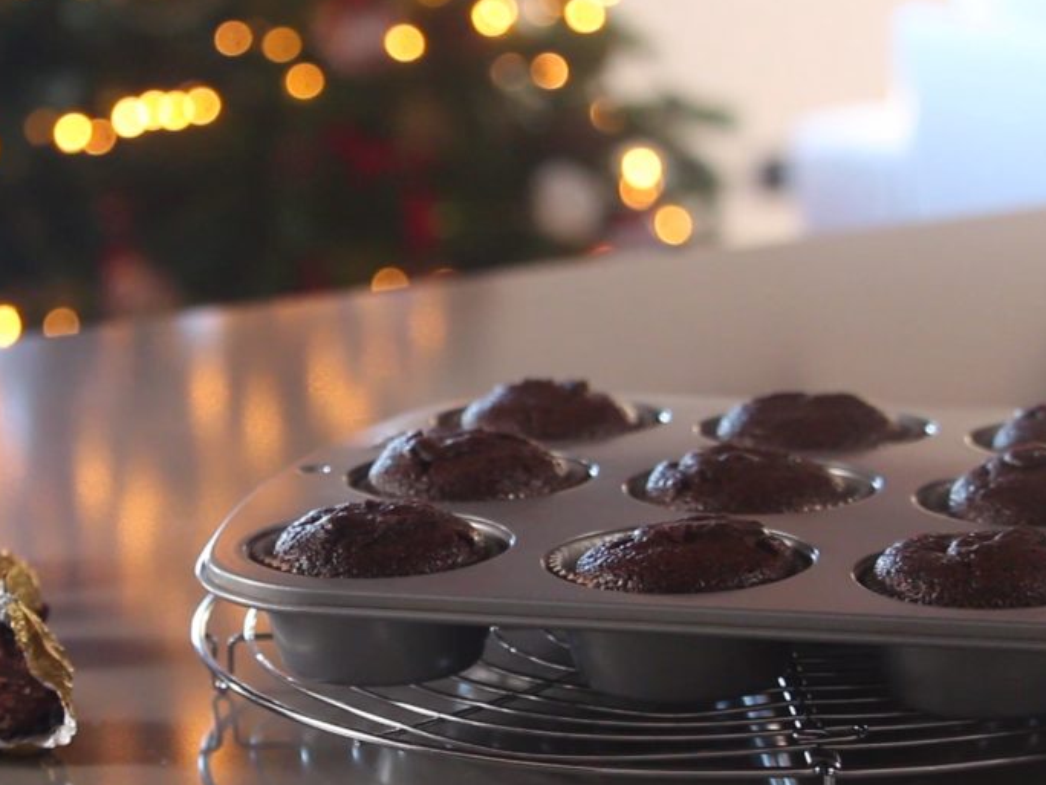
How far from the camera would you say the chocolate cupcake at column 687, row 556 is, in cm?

76.8 centimeters

